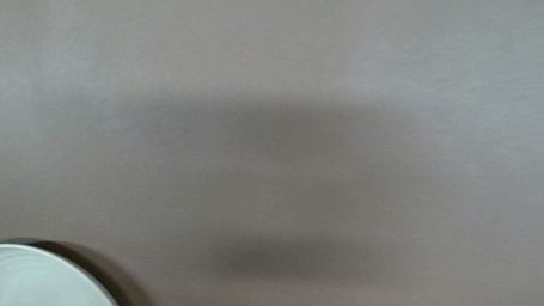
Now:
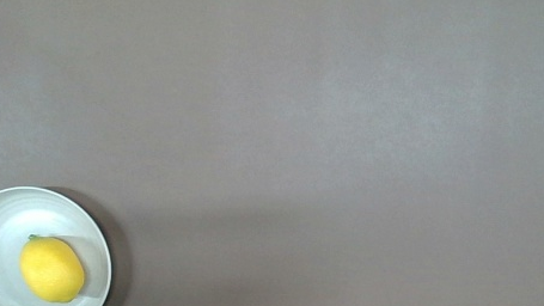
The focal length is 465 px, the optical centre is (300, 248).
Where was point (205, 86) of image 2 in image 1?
[333, 123]
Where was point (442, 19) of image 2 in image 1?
out of view
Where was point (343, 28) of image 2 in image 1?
out of view
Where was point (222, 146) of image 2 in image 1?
[346, 231]
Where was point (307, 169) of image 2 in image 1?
[490, 295]
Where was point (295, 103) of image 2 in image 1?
[497, 178]
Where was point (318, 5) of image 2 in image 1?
out of view
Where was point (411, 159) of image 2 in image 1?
out of view
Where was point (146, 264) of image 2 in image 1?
out of view
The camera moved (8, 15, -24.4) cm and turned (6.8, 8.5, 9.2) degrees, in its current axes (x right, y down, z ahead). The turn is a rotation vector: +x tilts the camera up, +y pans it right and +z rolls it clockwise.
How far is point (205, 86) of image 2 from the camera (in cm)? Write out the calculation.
Same point in image 1: (333, 123)
Lens distortion: small
With the camera's turn undone = (333, 123) rotated by (-6.8, -8.5, -9.2) degrees = (248, 182)
Parallax in y = 182 - 86 = 96 px
Pixels from centre = 182 - 248 = -66 px
Depth = (focal length * move down - pixels from centre * move ahead) / parallax = (465 * 15 - (-66) * (-24.4)) / 96 = (6975 - 1610.4) / 96 = 5364.6 / 96 = 55.9 cm
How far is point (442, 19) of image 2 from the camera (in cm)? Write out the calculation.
Same point in image 1: out of view, so can't triangulate
Depth by eye: about 53.4 cm
